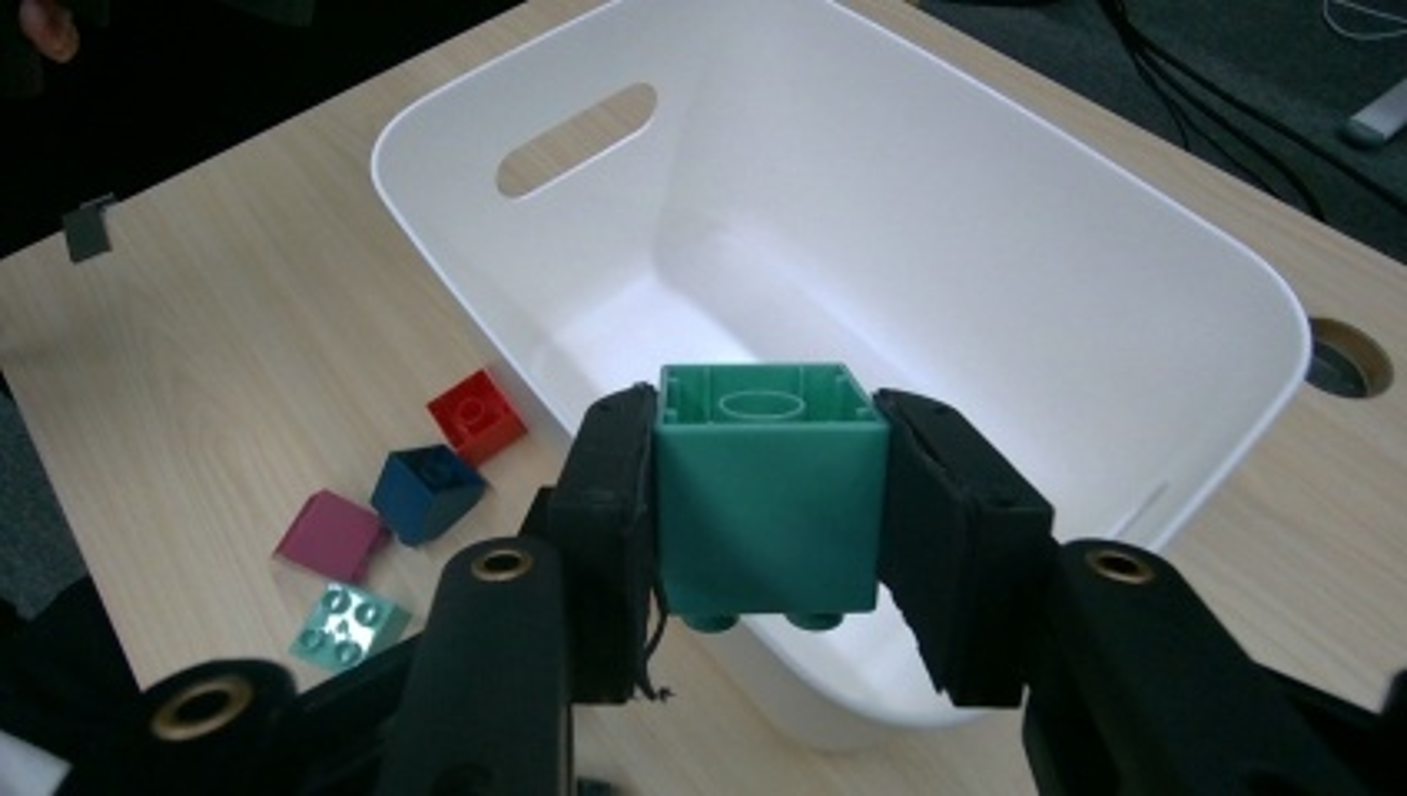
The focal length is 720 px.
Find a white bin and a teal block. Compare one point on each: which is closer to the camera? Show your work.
White bin: pixel (841, 213), depth ≈ 34.0 cm
Teal block: pixel (768, 429), depth ≈ 9.0 cm
Depths: 9.0 < 34.0
Closer: teal block
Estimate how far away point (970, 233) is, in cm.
28.4
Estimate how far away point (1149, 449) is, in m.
0.242
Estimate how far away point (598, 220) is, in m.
0.346
